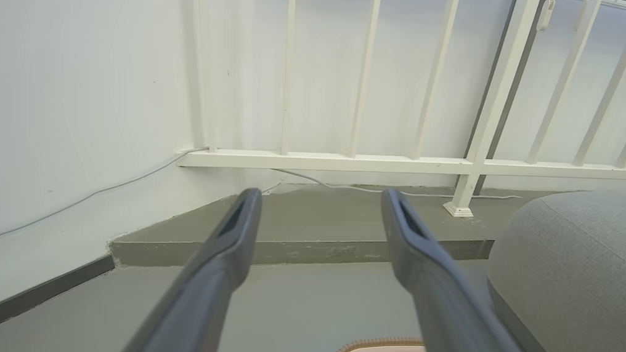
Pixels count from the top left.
What's the depth of the spot at pixel [611, 186] in this frame?
a. 52.9 centimeters
b. 26.6 centimeters
c. 105.3 centimeters
d. 13.4 centimeters
Answer: c.
What's the depth of the spot at pixel [121, 249] in this frame?
a. 71.3 centimeters
b. 696.4 centimeters
c. 152.3 centimeters
d. 325.7 centimeters
Answer: a.
What's the depth of the spot at pixel [622, 154] in this frame?
a. 95.4 centimeters
b. 64.2 centimeters
Answer: a.
What's the depth of the spot at pixel [577, 327] in this frame?
a. 45.2 centimeters
b. 69.1 centimeters
Answer: a.
What's the depth of the spot at pixel [116, 268] in this frame?
a. 330.6 centimeters
b. 155.0 centimeters
c. 72.6 centimeters
Answer: c.
What's the depth of the spot at pixel [211, 56] in this frame?
a. 49.0 centimeters
b. 73.6 centimeters
c. 166.4 centimeters
d. 110.7 centimeters
Answer: b.
Is the spot at pixel [412, 83] out past 60 centimeters from the camera?
a. Yes
b. No
Answer: a.
